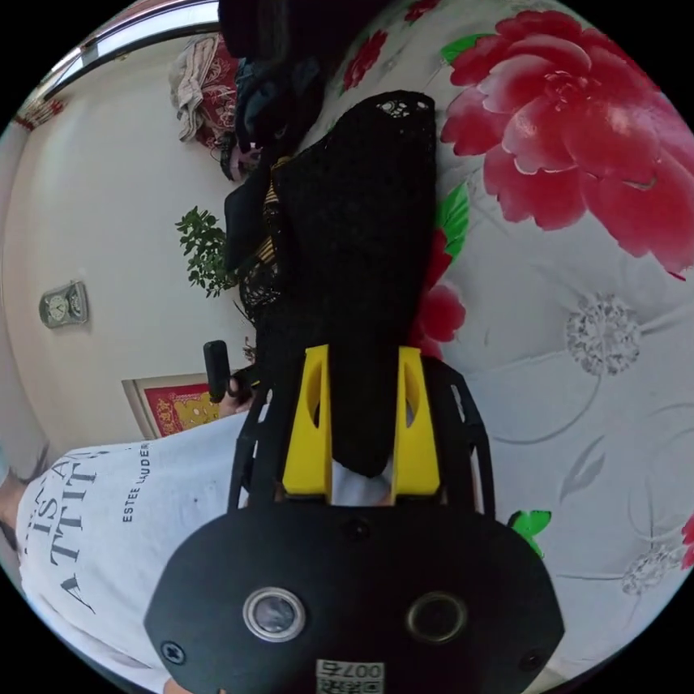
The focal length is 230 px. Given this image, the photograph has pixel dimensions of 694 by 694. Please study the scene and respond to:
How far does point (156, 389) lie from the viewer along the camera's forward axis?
5.021 feet

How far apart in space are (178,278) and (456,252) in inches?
69.58

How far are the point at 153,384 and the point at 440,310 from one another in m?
2.182

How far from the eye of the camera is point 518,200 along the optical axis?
9.1 centimetres

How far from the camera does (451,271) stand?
5.71 inches

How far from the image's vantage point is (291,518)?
0.046 m

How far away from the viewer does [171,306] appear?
4.452 feet

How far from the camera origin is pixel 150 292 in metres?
1.261

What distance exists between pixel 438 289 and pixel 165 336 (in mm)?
1893

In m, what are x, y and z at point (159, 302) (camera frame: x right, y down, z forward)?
(-1.352, -0.334, 1.311)

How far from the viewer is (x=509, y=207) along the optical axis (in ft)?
0.320

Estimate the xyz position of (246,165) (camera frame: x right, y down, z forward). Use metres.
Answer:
(-0.599, -1.085, 1.046)

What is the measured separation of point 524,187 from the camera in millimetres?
85

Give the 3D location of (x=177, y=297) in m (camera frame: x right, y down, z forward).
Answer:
(-1.208, -0.363, 1.352)

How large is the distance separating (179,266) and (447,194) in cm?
174.6

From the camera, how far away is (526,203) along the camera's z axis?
8.8 centimetres
